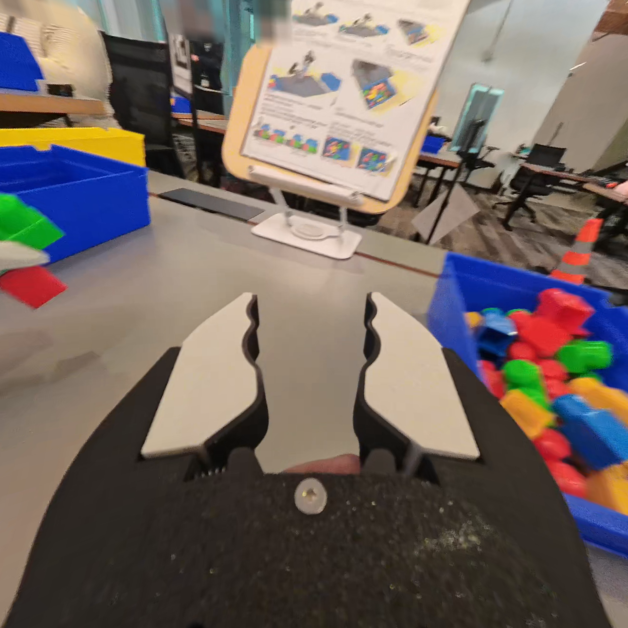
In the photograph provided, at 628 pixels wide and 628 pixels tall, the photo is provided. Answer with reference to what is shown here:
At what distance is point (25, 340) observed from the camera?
10.90 inches

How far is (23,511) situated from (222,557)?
0.24 metres

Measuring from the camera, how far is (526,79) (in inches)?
182.56

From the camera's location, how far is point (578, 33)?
4183mm

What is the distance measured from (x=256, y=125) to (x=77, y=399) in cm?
49.2

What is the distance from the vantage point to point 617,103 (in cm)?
471.5

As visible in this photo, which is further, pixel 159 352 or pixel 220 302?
pixel 220 302

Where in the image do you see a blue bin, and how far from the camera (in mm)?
(476, 282), 389 mm

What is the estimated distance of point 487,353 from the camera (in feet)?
1.13

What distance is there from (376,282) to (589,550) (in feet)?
1.27

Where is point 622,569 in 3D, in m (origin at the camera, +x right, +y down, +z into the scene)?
(0.233, 0.193, 0.199)

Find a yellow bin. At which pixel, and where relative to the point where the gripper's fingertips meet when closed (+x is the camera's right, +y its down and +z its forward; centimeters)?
(85,139), offset (-49.9, -37.2, 43.2)

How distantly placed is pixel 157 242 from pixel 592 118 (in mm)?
7825

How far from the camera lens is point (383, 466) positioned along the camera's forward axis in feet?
0.19

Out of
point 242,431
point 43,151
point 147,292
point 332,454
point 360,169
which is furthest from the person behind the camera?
point 43,151

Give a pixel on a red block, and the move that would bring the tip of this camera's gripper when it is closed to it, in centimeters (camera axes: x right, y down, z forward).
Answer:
(32, 285), offset (-25.0, -1.6, 9.1)

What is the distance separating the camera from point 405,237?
280.6 centimetres

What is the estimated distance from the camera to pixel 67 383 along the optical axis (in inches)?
9.75

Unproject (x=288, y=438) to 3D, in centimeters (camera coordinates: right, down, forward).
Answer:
(-2.3, 11.3, 23.9)

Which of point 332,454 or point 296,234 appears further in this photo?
point 296,234
